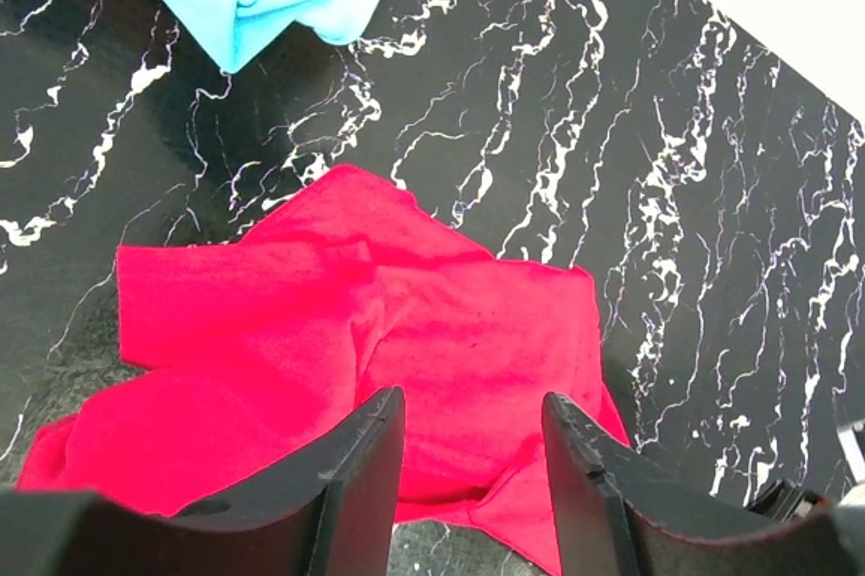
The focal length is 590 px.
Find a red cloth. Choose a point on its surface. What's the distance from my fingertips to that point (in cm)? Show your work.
Where the fingertips would meet: at (473, 410), depth ~ 14.9 cm
Red cloth: at (347, 298), depth ~ 34.9 cm
Ahead = object depth - fingertip depth = 34.9 - 14.9 = 20.0 cm
Right of the fingertips ~ -7.8 cm
Down from the fingertips ~ -4.1 cm
Distance = sqrt(ahead**2 + right**2 + down**2) = sqrt(20.0**2 + (-7.8)**2 + (-4.1)**2) = 21.9 cm
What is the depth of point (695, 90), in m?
0.575
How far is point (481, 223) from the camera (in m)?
0.450
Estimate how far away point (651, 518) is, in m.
0.072
